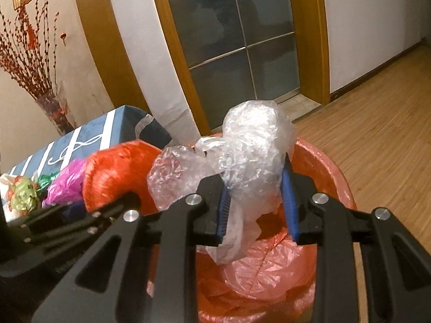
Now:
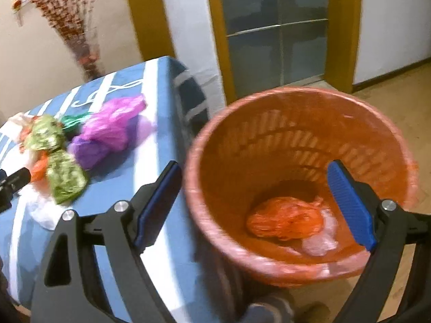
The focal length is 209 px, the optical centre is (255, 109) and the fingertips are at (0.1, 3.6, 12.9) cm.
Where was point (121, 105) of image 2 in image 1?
[74, 171]
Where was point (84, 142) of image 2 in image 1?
[49, 205]
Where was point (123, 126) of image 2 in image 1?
[76, 190]
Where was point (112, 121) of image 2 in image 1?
[67, 186]
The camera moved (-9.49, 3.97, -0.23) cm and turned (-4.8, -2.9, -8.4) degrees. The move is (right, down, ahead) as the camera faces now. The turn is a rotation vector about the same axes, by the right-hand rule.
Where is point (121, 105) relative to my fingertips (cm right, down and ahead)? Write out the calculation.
Same point in image 1: (74, 171)
Lens distortion: too large to triangulate
Depth by eye ≈ 23.6 cm
Right of the camera ≈ -17.7 cm
Down from the camera ≈ -0.5 cm
Offset = (right, down, depth) − fingertips = (-17.7, -0.5, 23.6) − (0.1, 3.6, 12.9) = (-17.8, -4.1, 10.7) cm
Between the fingers? no
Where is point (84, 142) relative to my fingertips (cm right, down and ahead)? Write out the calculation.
Same point in image 1: (49, 205)
Lens distortion: too large to triangulate
Depth by eye ≈ 18.0 cm
Right of the camera ≈ -19.8 cm
Down from the camera ≈ 3.8 cm
Offset = (right, down, depth) − fingertips = (-19.8, 3.8, 18.0) − (0.1, 3.6, 12.9) = (-19.9, 0.2, 5.1) cm
Between the fingers? no
